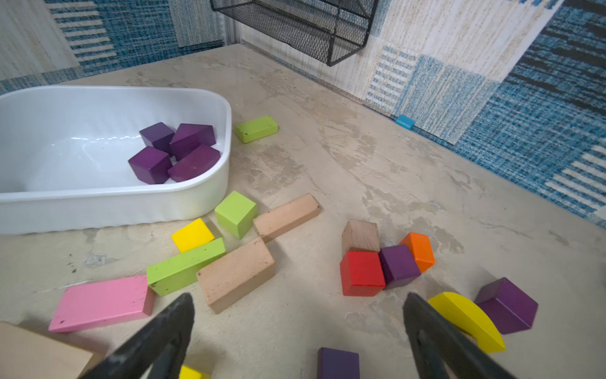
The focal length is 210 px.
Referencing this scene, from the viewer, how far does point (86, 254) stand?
0.659 feet

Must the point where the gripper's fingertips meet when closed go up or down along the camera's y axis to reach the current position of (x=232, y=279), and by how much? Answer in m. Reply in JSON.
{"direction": "down", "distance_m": 0.019}

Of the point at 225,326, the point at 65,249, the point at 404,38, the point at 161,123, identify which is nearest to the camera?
the point at 225,326

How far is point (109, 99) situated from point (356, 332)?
37.0cm

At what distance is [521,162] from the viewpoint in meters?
0.359

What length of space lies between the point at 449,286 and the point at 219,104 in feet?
1.090

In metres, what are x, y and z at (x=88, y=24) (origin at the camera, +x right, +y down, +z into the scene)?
(-0.416, -0.301, 0.419)

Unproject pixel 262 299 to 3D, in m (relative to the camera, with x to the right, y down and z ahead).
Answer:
(-0.034, 0.095, 0.195)

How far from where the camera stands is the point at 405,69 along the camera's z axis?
0.402m

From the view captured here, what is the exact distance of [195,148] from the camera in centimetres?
29.1

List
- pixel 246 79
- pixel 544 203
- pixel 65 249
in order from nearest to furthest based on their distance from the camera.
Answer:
pixel 65 249, pixel 544 203, pixel 246 79

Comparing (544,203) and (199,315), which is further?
(544,203)

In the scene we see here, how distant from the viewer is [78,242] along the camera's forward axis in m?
0.207

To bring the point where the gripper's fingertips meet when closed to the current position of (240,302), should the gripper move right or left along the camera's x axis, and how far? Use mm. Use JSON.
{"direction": "left", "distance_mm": 53}

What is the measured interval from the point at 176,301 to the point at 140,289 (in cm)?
12.5

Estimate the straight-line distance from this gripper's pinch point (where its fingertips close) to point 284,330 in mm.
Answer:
108

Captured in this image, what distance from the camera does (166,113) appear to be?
290mm

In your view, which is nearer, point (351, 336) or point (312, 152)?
point (351, 336)

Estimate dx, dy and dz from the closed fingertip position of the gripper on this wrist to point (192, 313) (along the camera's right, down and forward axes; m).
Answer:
(-0.049, 0.002, 0.001)

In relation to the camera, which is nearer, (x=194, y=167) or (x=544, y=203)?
(x=194, y=167)

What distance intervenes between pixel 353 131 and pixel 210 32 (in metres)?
0.514

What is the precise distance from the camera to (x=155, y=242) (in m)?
0.216

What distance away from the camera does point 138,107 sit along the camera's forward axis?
27.8cm

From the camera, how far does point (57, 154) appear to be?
0.268 meters

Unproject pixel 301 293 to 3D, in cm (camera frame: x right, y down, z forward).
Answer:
(0.2, 9.3, 20.2)

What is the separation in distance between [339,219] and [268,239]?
3.49 inches

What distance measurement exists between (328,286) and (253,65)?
491mm
